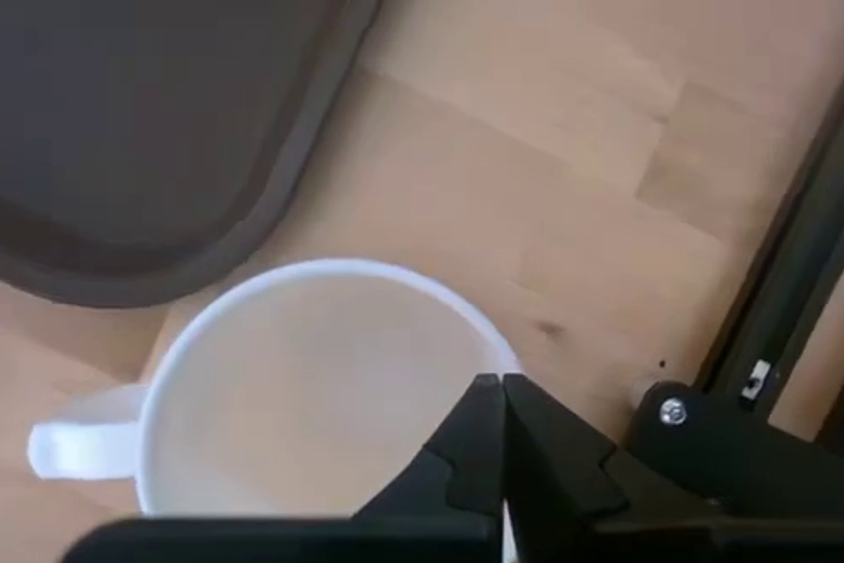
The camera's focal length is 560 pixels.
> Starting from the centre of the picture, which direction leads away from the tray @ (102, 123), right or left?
right
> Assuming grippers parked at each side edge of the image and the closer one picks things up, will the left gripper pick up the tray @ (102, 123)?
yes
